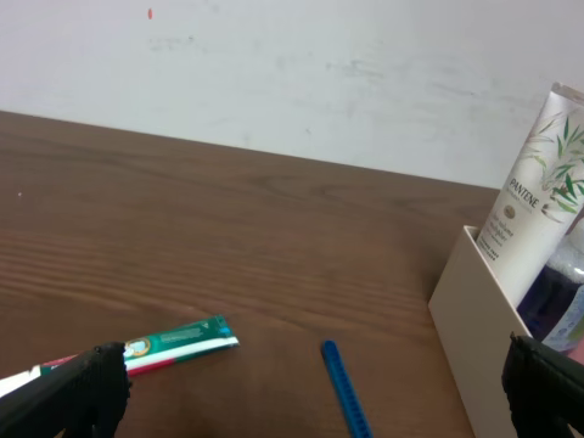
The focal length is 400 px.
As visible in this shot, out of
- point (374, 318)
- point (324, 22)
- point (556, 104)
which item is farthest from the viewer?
point (324, 22)

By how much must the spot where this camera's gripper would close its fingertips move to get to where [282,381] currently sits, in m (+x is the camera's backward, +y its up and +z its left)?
(-0.182, -0.080, 0.009)

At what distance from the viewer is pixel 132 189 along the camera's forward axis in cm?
46.2

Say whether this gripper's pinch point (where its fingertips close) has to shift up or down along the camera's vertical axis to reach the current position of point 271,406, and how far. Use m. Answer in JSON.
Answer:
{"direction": "down", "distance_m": 0.090}

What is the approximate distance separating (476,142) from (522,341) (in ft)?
1.881

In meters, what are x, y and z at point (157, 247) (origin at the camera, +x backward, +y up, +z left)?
(-0.380, -0.027, 0.127)

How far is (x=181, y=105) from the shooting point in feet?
1.883

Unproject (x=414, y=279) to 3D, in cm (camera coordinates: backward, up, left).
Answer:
(-39.9, -6.2, -12.5)

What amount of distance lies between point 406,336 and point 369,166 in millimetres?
341

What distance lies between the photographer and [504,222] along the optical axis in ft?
0.900

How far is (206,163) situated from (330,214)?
0.190m

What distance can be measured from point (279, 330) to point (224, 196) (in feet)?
0.691

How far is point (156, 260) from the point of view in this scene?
365 millimetres

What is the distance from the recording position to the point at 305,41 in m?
0.523

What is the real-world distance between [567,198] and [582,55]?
418 mm

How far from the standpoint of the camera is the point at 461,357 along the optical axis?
289 mm

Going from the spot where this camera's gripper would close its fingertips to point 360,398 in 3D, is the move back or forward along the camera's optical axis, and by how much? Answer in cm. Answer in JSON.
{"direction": "forward", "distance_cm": 17.9}

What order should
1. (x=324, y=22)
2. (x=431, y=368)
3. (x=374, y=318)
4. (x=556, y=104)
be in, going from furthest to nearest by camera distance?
(x=324, y=22), (x=374, y=318), (x=431, y=368), (x=556, y=104)

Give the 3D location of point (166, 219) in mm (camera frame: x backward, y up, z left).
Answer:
(-421, -1, 132)

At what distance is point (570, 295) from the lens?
27.5cm

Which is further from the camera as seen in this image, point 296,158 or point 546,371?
point 296,158

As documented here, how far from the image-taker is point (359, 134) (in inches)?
23.22

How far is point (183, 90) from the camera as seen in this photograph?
0.562 meters

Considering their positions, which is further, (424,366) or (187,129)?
(187,129)

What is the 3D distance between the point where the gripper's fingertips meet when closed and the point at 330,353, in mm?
215

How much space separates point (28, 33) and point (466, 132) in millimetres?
618

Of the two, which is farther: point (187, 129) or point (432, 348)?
point (187, 129)
